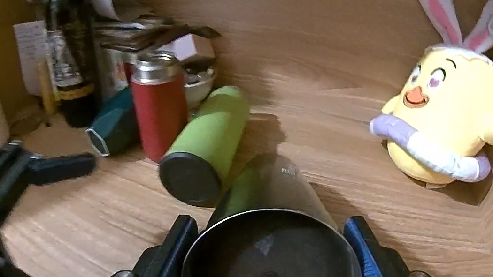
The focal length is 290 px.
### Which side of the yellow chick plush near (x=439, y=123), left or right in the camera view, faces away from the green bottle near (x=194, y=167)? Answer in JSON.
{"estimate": "right"}

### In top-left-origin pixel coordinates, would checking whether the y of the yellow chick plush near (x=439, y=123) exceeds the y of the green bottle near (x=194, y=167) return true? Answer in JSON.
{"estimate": "no"}

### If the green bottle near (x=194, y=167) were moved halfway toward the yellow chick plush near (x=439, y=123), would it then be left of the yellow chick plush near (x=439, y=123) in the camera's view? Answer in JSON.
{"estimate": "yes"}

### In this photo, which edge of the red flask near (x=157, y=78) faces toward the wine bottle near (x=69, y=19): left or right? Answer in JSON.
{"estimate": "left"}

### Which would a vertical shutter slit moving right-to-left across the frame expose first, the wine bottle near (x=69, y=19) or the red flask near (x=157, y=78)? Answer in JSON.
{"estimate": "the red flask"}

